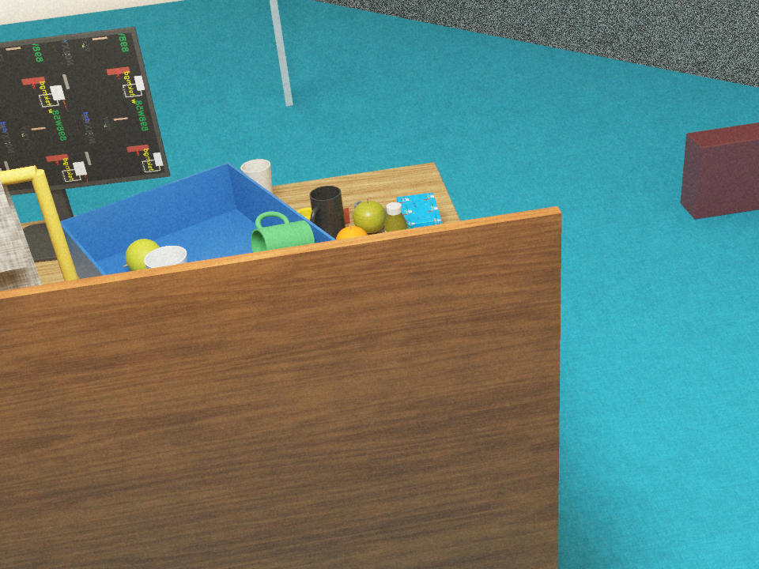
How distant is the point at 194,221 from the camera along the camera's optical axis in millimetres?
2176

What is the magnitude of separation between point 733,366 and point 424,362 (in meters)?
1.452

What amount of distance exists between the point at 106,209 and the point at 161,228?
14.0cm

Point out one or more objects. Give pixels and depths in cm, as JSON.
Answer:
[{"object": "mug", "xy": [280, 234], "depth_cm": 179.9}]

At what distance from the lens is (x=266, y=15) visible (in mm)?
5566

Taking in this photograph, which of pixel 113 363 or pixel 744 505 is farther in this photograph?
pixel 744 505

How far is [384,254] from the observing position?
128.7 centimetres

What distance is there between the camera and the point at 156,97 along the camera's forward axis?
4.620 m

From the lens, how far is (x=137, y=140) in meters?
2.054

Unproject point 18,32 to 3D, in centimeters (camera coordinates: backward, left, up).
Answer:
(-576.1, 218.1, 152.6)

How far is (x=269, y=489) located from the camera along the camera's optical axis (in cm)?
148.5

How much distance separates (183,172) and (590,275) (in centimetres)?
176.5

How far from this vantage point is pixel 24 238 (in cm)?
157.6

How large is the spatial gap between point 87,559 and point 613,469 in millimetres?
1272

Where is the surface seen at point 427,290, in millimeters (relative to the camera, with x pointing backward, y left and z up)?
(-1327, -67, -8)

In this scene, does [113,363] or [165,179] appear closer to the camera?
[113,363]

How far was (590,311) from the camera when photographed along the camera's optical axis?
281.3cm

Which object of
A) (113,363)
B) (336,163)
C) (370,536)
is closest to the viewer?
(113,363)
